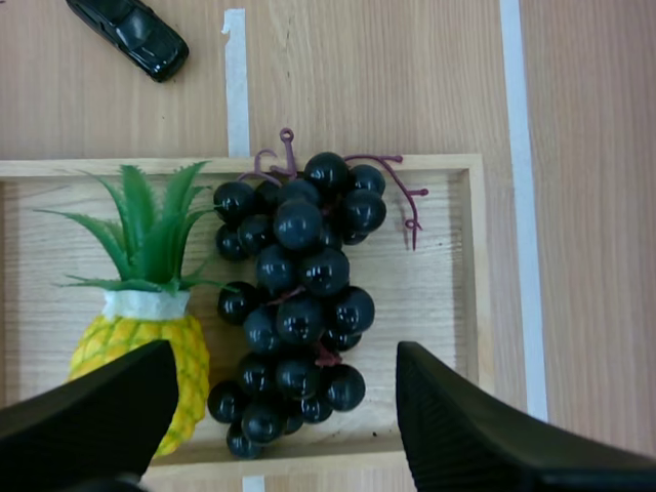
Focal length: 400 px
As far as I can tell, the small black toy car at (x=128, y=35) is 8.0 inches from the camera.
From the lens, the spot at pixel (x=364, y=329) is about 6.7 inches away.
The distance of the toy pineapple at (x=146, y=313) from the small black toy car at (x=128, y=35) is about 5.8 inches.
The actual distance between the spot at pixel (x=34, y=155) and the spot at pixel (x=347, y=355) is close to 8.1 inches.
